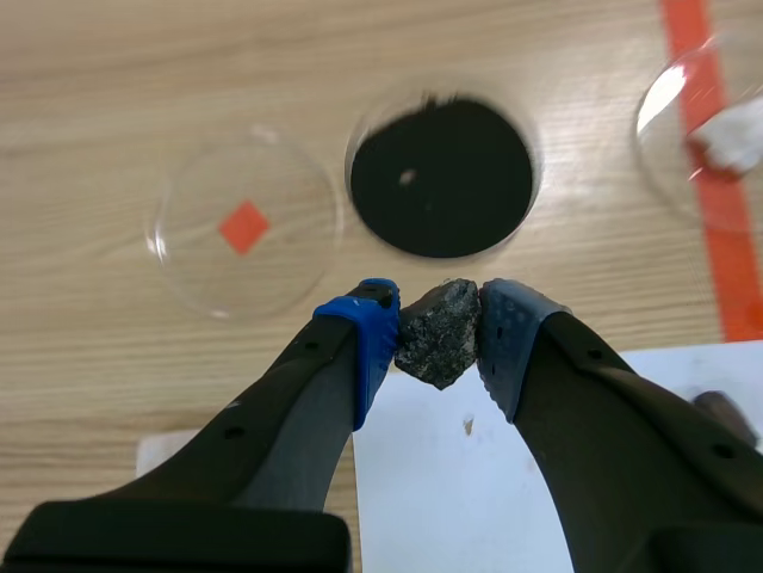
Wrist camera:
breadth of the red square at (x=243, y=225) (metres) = 0.020
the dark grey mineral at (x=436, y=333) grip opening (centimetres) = 2.3
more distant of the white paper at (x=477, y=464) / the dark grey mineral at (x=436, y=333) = white paper
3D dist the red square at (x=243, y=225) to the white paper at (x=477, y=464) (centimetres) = 14.8
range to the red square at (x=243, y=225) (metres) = 0.217
